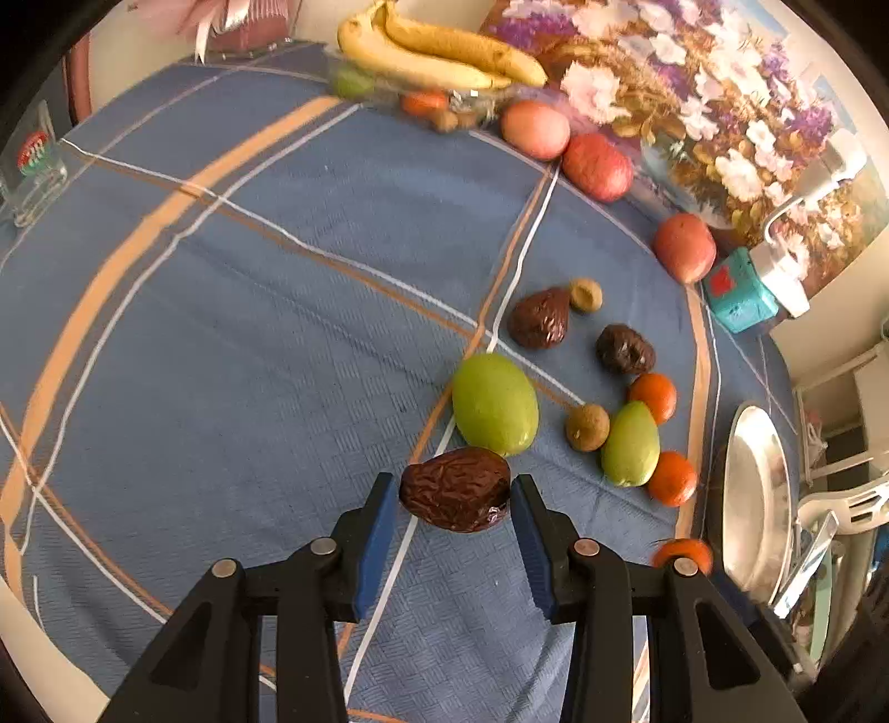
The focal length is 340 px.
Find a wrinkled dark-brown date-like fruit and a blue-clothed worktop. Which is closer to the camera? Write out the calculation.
Wrinkled dark-brown date-like fruit: at (454, 490), depth ~ 11.6 cm
Blue-clothed worktop: at (233, 311), depth ~ 14.2 cm
Depths: 11.6 < 14.2
Answer: wrinkled dark-brown date-like fruit
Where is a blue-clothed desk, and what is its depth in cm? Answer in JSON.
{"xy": [277, 333], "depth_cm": 14.7}
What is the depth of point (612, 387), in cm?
20.8
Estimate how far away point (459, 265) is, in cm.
19.5
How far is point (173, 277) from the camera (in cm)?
13.3
